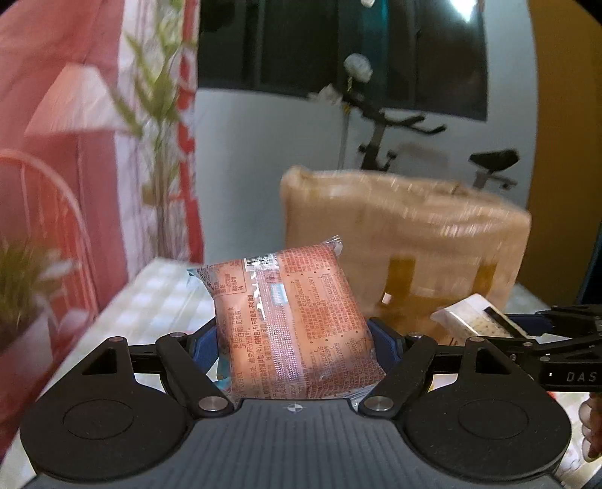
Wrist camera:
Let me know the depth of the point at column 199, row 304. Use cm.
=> The z-distance from the camera to the point at column 199, row 304 is 44.3cm.
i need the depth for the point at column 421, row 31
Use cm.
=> The estimated depth of the point at column 421, row 31 from the camera is 117.9cm.
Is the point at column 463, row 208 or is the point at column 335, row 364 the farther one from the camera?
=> Between the point at column 335, row 364 and the point at column 463, row 208, the one that lies farther from the camera is the point at column 463, row 208.
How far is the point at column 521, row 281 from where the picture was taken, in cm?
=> The point at column 521, row 281 appears at a camera distance of 68.2cm.
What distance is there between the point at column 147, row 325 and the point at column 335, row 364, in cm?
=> From the point at column 147, row 325 to the point at column 335, row 364 it is 36.0cm.
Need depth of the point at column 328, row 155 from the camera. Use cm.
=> As far as I can tell, the point at column 328, row 155 is 162.0cm from the camera.
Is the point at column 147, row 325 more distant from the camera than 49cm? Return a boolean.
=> false
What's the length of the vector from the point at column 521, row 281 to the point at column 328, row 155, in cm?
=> Taking depth into account, the point at column 521, row 281 and the point at column 328, row 155 are 127.2cm apart.
